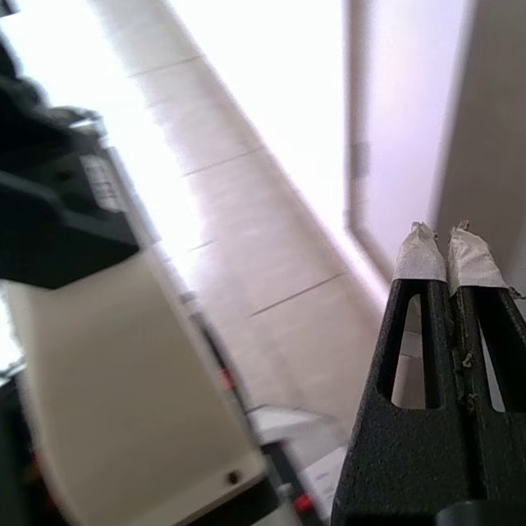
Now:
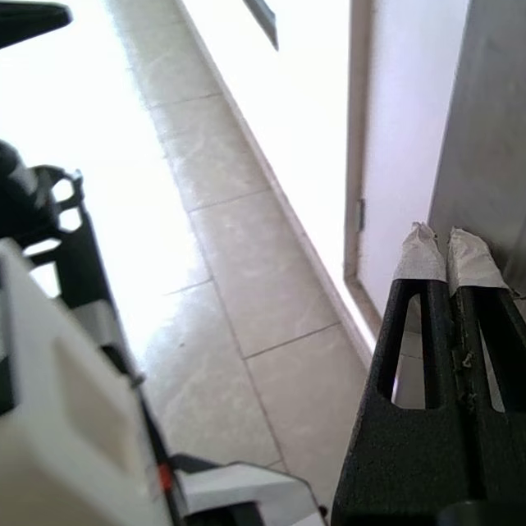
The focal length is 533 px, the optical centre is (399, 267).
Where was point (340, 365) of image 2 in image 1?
[348, 314]
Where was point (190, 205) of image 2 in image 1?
[182, 170]
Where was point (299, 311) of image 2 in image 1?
[302, 265]
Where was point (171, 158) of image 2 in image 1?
[159, 124]
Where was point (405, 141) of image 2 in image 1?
[407, 74]
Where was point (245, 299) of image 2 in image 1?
[248, 257]
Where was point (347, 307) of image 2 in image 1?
[350, 257]
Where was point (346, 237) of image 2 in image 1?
[345, 185]
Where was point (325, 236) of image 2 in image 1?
[323, 188]
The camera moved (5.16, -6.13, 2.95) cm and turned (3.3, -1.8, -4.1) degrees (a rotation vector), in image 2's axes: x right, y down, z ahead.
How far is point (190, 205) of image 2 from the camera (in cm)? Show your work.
In image 1: (182, 170)
Lens distortion: small
With the camera's turn undone = (182, 170) rotated by (-3.3, 1.8, 4.1) degrees = (209, 188)
Disparity in x = 209 - 190 = 19 px
Pixels from centre = 209 - 399 = -190 px
Depth = (focal length · move right - pixels from centre · move ahead) / disparity = (533 · 5.16 - (-190) · 2.95) / 19 = (2750.28 - (-560.5)) / 19 = 3310.78 / 19 = 174.3 cm
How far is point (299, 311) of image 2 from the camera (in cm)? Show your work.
In image 1: (302, 265)
Lens distortion: small
With the camera's turn undone = (302, 265) rotated by (-3.3, 1.8, 4.1) degrees = (318, 289)
Disparity in y = 289 - 311 = -22 px
Pixels from centre = 289 - 267 = 22 px
Depth = (focal length · move down - pixels from centre · move ahead) / disparity = (533 · (-6.13) - 22 · 2.95) / (-22) = (-3267.29 - 64.9) / (-22) = -3332.19 / (-22) = 151.5 cm
